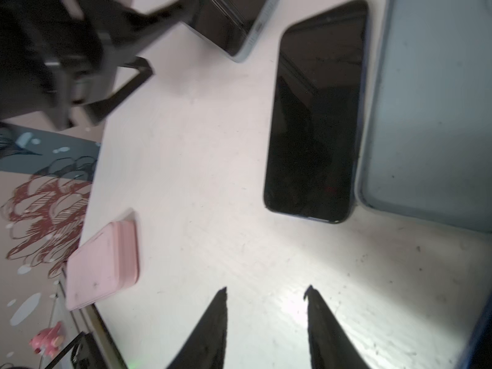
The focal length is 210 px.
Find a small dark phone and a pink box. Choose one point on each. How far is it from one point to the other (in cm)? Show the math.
Small dark phone: at (318, 109), depth ≈ 15.4 cm
Pink box: at (103, 265), depth ≈ 28.6 cm
Gap across the image ≈ 30.8 cm
Depth gap = 28.6 − 15.4 = 13.2 cm
Distance = √(gap across the image² + depth gap²) = √(30.8² + 13.2²) = 33.5 cm
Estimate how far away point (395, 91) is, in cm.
13.4
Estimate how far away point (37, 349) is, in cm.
39.1
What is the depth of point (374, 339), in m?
0.126
